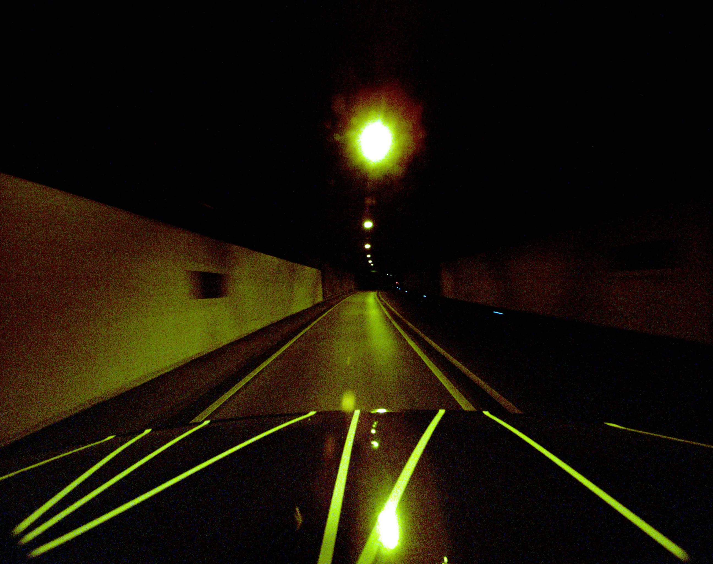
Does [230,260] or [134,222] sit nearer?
[134,222]

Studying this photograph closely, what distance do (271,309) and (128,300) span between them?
5.70m

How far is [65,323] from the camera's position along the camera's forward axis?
2.89m

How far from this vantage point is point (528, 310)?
30.3ft

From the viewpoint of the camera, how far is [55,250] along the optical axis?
2.85 m

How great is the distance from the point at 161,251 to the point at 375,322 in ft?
25.2

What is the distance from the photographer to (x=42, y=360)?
266 cm

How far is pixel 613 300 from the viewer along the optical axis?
6126mm

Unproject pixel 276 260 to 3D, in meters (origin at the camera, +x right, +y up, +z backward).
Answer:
(-3.35, 0.98, -10.25)

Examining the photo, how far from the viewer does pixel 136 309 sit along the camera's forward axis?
3.80 metres

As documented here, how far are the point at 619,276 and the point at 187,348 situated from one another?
965 cm

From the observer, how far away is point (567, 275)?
7.40 m

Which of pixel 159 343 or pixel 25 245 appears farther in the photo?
pixel 159 343

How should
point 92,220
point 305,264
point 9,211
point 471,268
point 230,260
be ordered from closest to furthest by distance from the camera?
point 9,211
point 92,220
point 230,260
point 471,268
point 305,264

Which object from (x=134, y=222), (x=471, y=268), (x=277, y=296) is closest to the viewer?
(x=134, y=222)

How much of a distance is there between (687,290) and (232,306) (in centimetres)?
971

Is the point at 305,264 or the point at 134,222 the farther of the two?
the point at 305,264

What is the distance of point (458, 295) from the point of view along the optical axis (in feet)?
53.3

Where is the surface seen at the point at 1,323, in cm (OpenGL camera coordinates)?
(-340, -37, -239)

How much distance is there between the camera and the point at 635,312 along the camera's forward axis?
5645 mm

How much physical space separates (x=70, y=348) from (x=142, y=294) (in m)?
1.18

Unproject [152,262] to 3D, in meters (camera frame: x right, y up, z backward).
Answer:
(-3.41, 0.36, -4.15)

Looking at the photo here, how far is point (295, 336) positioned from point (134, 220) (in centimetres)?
526
